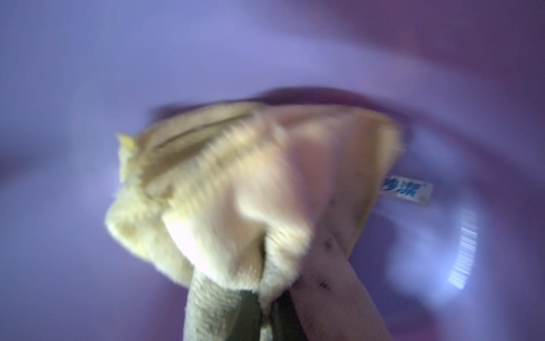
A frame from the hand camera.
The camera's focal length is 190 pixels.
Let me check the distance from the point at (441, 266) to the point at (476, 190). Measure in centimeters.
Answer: The distance is about 5.5 centimeters.
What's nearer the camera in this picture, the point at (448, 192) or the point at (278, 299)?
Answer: It looks like the point at (278, 299) is nearer.
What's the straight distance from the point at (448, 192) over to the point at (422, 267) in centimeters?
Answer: Roughly 5.5 centimeters.
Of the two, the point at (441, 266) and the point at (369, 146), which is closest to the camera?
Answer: The point at (369, 146) sits closer.
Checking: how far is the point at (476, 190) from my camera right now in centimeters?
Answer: Roughly 12.6 centimeters from the viewpoint.
